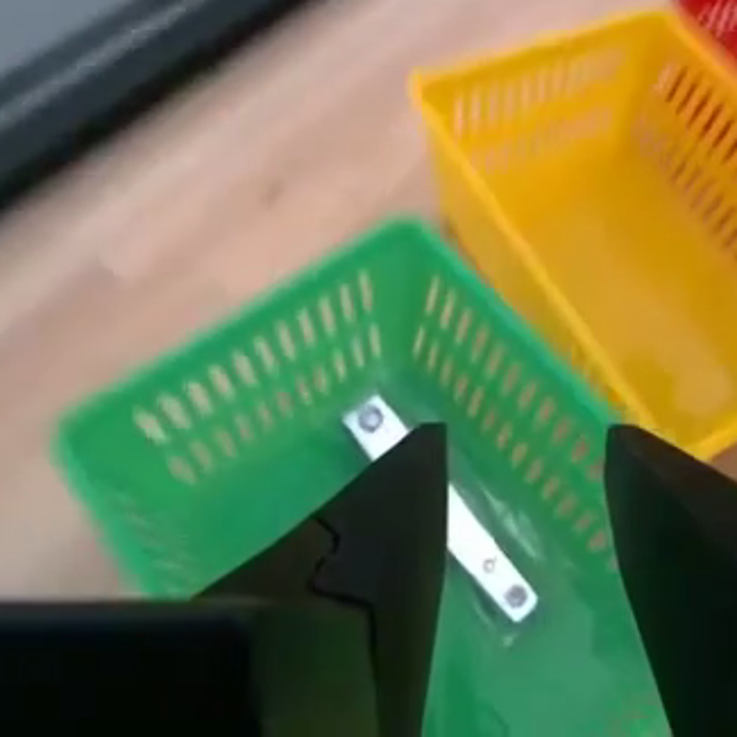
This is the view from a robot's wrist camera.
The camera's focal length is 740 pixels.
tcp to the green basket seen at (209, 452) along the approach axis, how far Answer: 95 millimeters ahead.
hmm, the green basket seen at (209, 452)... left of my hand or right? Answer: left
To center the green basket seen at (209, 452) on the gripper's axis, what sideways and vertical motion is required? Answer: It's 86 millimeters to the left and 51 millimeters down in the gripper's frame.
